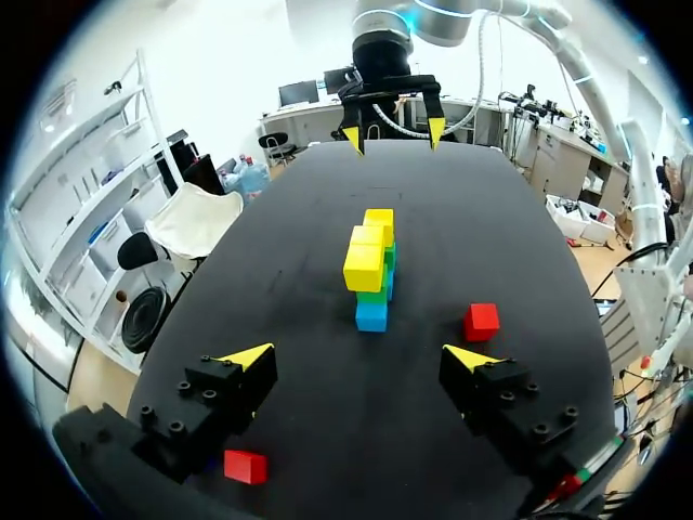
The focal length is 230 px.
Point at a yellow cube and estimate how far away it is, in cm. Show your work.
Location: (364, 264)
Endpoints: (363, 245), (363, 291)
Size in pixels = 291 - 245 = 46 px
Physical size: about 4.2 cm
Distance = focal length * physical size / size in pixels = 230 * 4.2 / 46 = 21.0 cm
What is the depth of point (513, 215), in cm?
36.1
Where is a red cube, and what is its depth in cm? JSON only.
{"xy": [482, 324], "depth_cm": 20.0}
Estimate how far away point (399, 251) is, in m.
0.33
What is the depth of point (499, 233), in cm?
33.1
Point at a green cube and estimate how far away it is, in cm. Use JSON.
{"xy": [362, 297], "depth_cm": 23.0}
